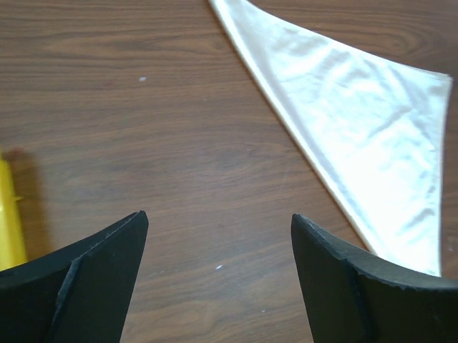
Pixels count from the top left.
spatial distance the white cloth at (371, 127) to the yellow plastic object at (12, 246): 51.4 centimeters
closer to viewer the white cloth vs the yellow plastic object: The yellow plastic object
